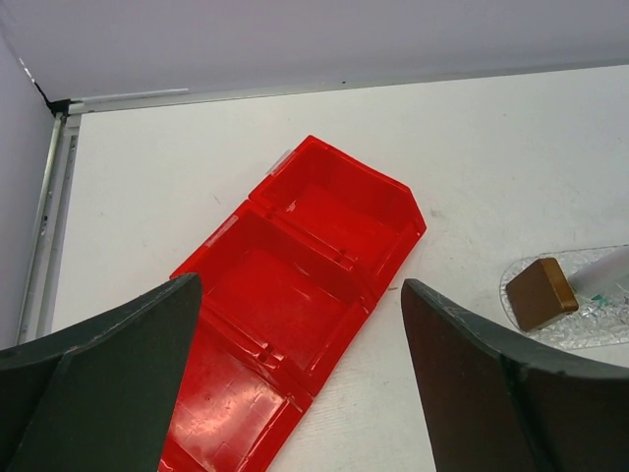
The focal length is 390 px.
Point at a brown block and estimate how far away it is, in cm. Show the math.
Pixel: (541, 294)
Opposite edges: (526, 269), (552, 321)
Apparent span = √((552 - 526)² + (321 - 269)²) = 58 px
Actual span ≈ 6.0 cm
Distance = focal length · actual span / apparent span = 390 · 6.0 / 58 = 40.3 cm
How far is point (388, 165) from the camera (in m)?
0.56
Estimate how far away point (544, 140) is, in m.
0.60
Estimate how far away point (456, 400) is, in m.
0.09
